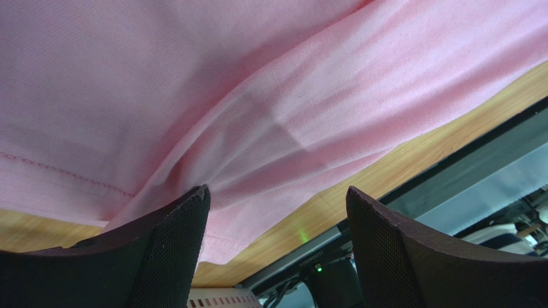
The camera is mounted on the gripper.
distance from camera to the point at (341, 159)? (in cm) 16.1
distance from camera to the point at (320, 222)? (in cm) 26.6
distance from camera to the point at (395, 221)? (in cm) 9.5
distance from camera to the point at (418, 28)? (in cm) 11.6
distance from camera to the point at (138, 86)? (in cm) 9.2
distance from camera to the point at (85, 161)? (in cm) 10.7
